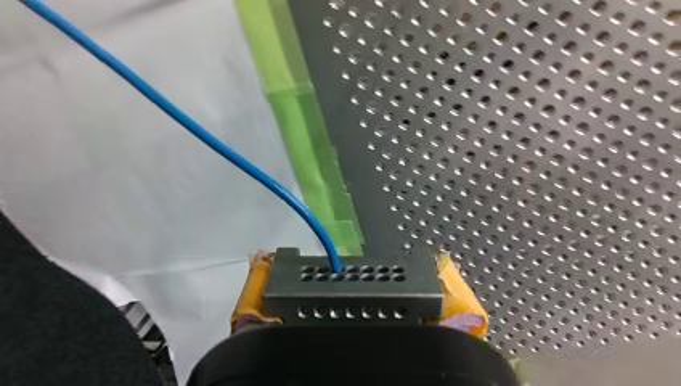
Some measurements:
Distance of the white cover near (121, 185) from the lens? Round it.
Close to 49 centimeters.
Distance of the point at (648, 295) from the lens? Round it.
Close to 41 centimeters.
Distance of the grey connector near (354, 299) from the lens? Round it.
Close to 11 centimeters.
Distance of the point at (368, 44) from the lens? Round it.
Close to 35 centimeters.
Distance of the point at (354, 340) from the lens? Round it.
Close to 8 centimeters.
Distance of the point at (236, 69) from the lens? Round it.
Close to 39 centimeters.
